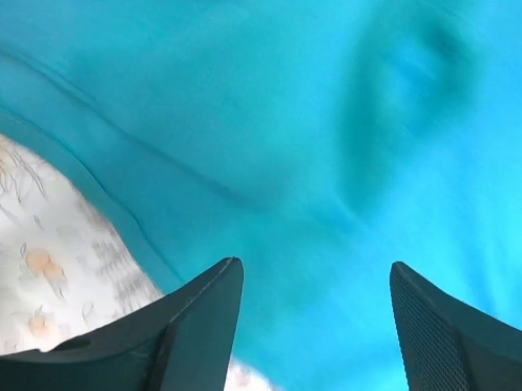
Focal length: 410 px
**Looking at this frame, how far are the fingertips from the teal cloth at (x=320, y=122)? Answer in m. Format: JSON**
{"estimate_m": 0.089}

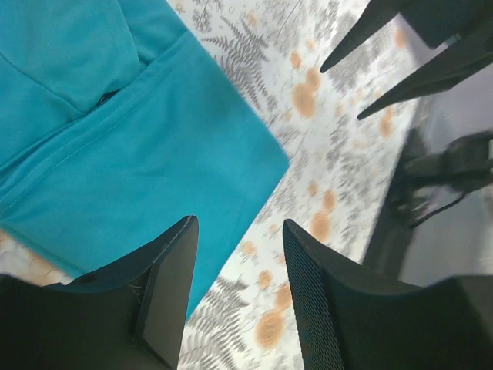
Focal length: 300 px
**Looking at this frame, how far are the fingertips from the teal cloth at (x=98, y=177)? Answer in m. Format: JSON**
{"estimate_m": 0.139}

